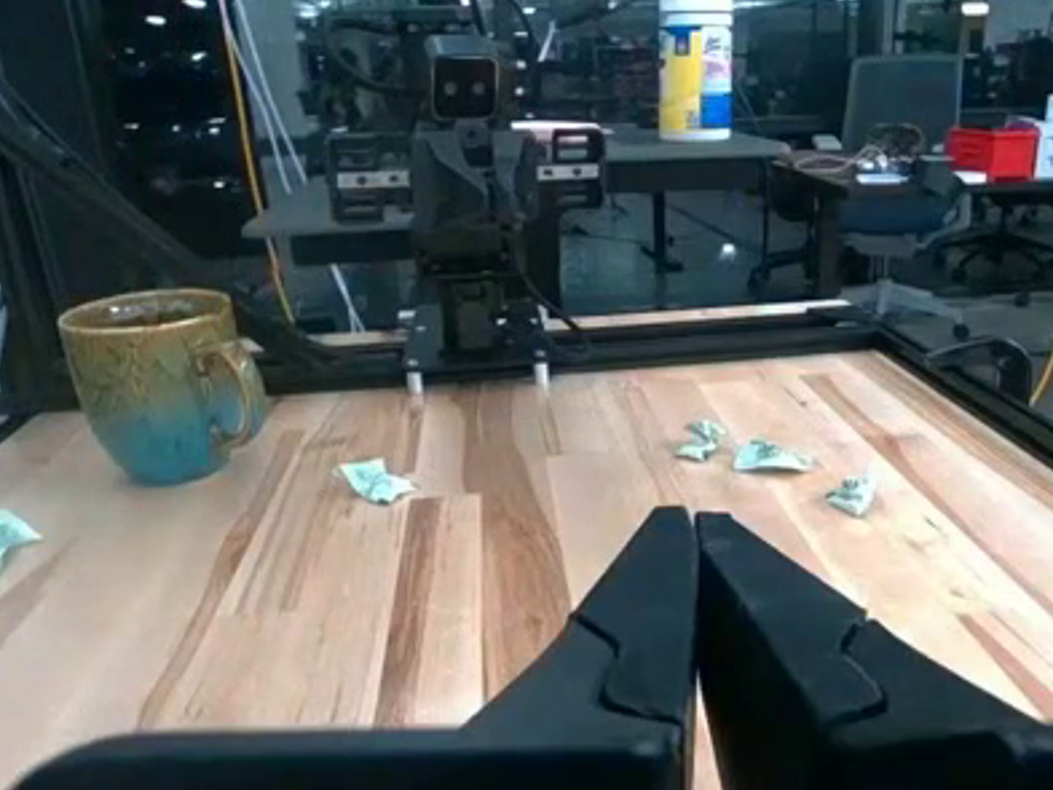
The mug measures 11.0 cm across.
